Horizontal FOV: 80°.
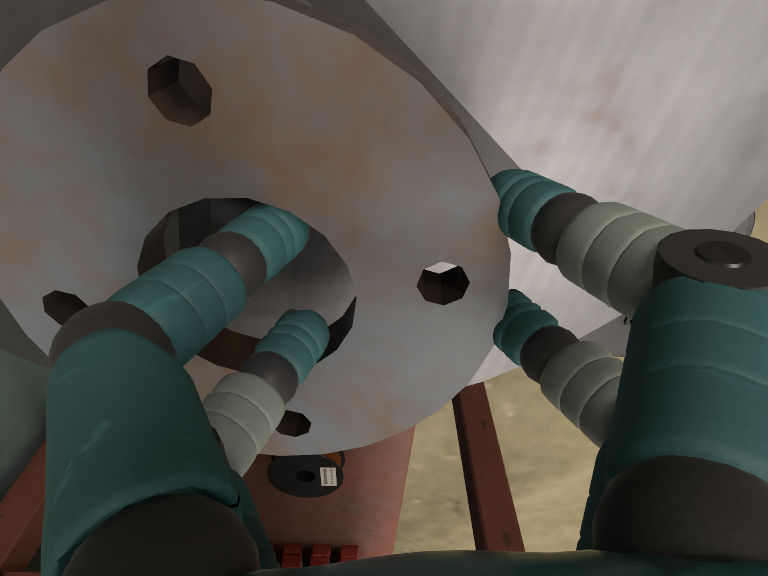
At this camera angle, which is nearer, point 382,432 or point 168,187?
point 168,187

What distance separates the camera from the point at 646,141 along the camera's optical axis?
0.160 metres

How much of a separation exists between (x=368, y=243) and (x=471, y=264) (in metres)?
0.027

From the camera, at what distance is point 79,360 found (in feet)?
0.211

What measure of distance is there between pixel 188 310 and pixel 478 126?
0.385 ft

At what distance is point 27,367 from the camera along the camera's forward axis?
621 millimetres

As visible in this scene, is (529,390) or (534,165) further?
(529,390)

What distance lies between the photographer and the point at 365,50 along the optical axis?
0.089m

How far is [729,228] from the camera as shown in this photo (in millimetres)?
180

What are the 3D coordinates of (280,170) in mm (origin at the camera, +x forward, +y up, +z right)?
(103, 27, -23)

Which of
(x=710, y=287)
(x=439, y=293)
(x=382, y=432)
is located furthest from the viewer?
(x=382, y=432)

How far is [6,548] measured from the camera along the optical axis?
51.6 cm

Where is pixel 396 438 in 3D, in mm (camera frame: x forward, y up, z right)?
(1268, -419, 35)

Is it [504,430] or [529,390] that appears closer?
[529,390]

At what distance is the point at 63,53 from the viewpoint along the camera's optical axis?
0.091 m

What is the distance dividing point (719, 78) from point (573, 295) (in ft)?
0.299

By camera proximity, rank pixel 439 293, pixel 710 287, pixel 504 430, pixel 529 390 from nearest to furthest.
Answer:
pixel 710 287
pixel 439 293
pixel 529 390
pixel 504 430

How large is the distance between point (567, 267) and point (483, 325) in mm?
40

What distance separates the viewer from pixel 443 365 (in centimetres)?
13.6

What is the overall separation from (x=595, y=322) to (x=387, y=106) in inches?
6.16

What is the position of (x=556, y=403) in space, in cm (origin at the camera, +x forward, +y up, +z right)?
(10.9, -2.8, 4.1)

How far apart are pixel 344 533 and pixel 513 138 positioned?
1.668 meters

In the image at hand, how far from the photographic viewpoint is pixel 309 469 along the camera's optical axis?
1.165m
